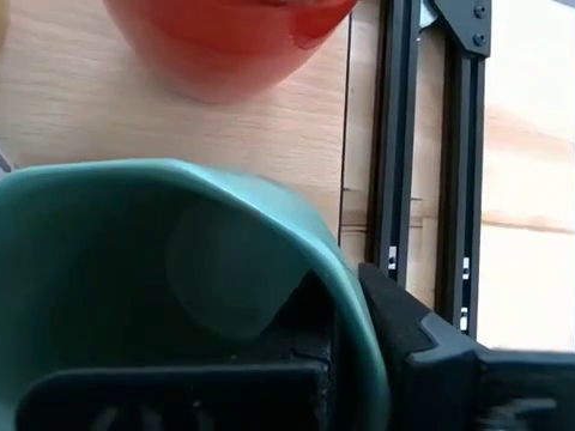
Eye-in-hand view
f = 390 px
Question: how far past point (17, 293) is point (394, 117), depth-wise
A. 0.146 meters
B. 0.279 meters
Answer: A.

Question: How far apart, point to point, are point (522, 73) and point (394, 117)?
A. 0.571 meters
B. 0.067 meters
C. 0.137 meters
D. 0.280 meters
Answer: C.

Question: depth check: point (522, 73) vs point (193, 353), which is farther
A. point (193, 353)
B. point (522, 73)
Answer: B.

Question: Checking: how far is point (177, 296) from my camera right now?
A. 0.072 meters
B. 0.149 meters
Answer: B.

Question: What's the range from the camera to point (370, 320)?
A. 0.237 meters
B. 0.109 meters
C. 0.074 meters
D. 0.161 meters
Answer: C.

